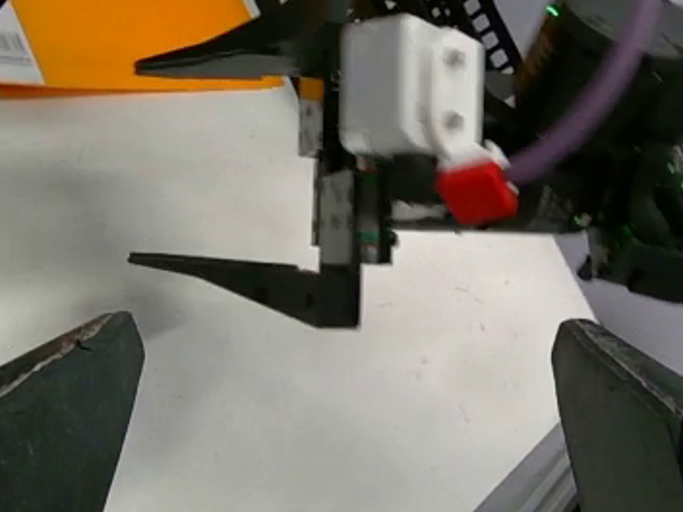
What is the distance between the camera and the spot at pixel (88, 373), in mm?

approximately 128 mm

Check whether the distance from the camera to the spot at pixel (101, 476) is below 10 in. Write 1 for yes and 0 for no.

1

